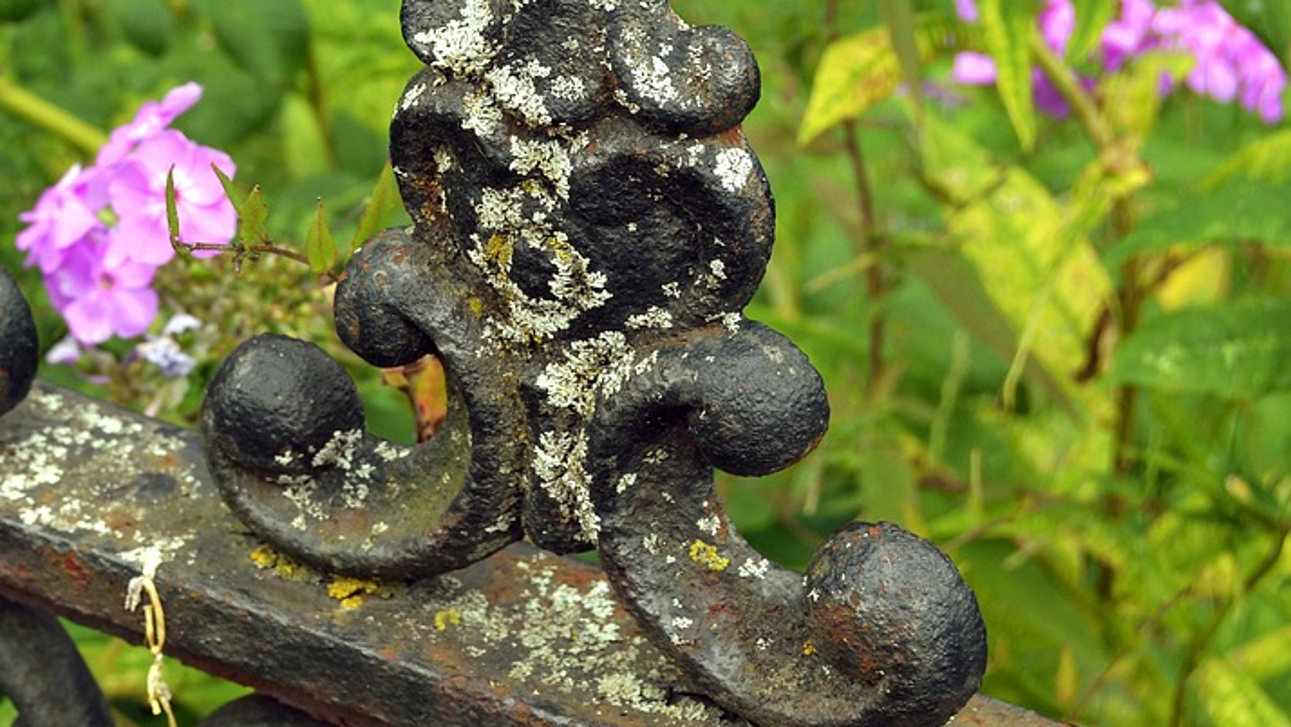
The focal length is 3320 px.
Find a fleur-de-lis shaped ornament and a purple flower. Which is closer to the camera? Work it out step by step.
Fleur-de-lis shaped ornament: pixel (593, 255), depth ~ 52.4 cm
Purple flower: pixel (123, 221), depth ~ 63.6 cm
Comparison: 52.4 < 63.6
Closer to the camera: fleur-de-lis shaped ornament
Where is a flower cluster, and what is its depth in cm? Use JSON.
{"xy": [1143, 28], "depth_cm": 82.5}
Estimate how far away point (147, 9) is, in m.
0.842
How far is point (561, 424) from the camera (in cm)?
53.4
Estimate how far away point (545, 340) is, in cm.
53.3
